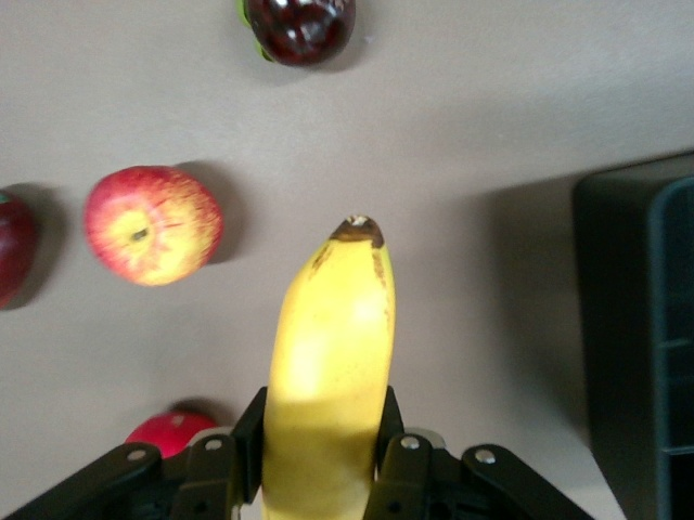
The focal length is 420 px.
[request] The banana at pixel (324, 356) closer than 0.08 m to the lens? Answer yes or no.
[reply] no
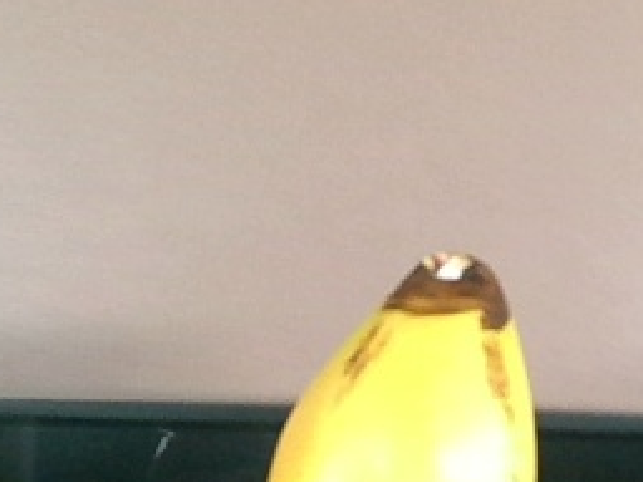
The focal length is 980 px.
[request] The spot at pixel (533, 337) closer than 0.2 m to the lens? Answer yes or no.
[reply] no
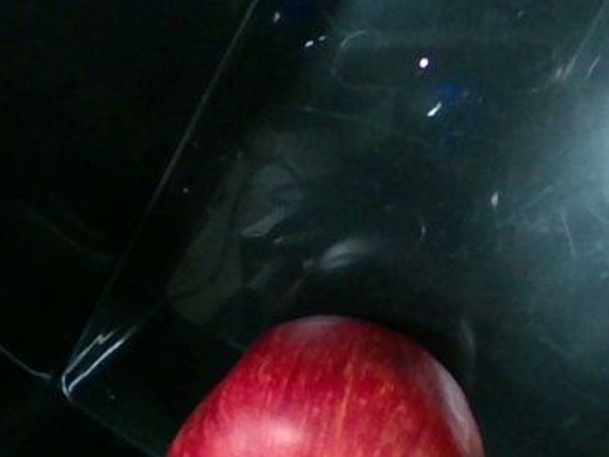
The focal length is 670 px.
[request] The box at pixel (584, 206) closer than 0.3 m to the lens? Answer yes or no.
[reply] yes
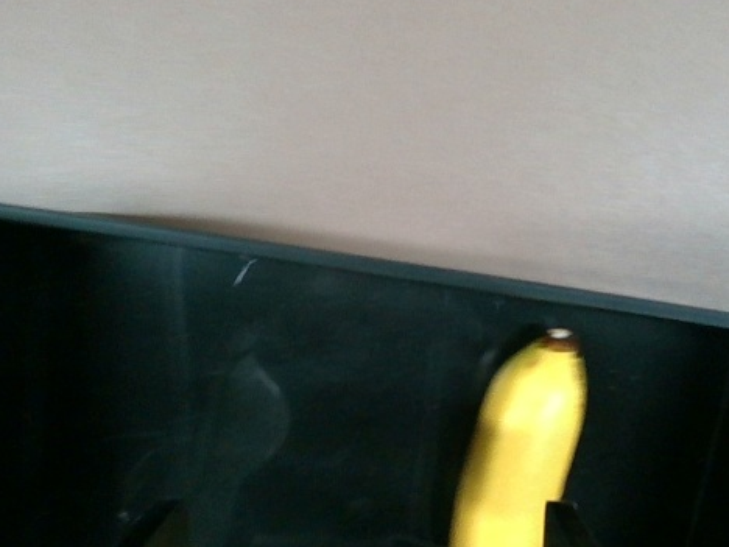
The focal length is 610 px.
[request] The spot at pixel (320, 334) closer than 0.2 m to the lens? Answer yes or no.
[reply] no
